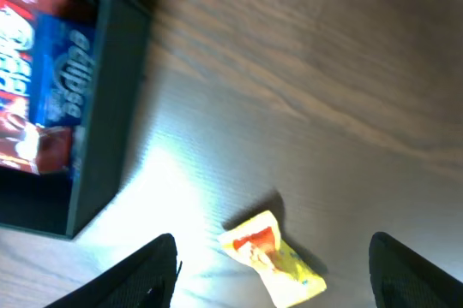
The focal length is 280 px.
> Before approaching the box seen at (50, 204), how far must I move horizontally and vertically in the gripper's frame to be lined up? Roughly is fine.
The in-plane displacement from the gripper axis to the box seen at (50, 204) amounts to 180 mm left and 61 mm down.
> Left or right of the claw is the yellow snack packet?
With respect to the fingers, the yellow snack packet is located on the left.
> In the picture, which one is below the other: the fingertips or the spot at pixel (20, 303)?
The spot at pixel (20, 303) appears below the fingertips in the picture.
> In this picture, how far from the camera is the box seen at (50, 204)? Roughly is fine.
From where the picture was taken, the box seen at (50, 204) is about 225 mm away.
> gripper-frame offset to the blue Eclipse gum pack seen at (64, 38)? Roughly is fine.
The hand-frame displacement from the fingertips to the blue Eclipse gum pack seen at (64, 38) is 139 mm left, 65 mm up and 129 mm forward.
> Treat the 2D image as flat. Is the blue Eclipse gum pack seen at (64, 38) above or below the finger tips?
In the 2D image, the blue Eclipse gum pack seen at (64, 38) is above the finger tips.
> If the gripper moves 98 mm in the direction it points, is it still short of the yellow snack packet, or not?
Yes
